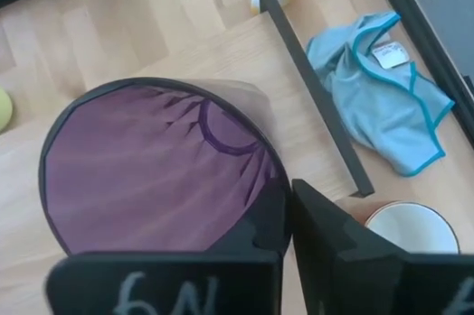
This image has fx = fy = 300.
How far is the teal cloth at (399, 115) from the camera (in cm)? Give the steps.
Actual size ≈ 22.9 cm
Edge pixels: (343, 26), (430, 163)
Apparent size = √((430 - 343)² + (163 - 26)²) = 162 px
Depth = focal length · actual size / apparent size = 300 · 22.9 / 162 = 42.4 cm
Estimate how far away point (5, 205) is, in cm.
28.5
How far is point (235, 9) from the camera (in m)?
0.456
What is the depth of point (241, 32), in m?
0.295
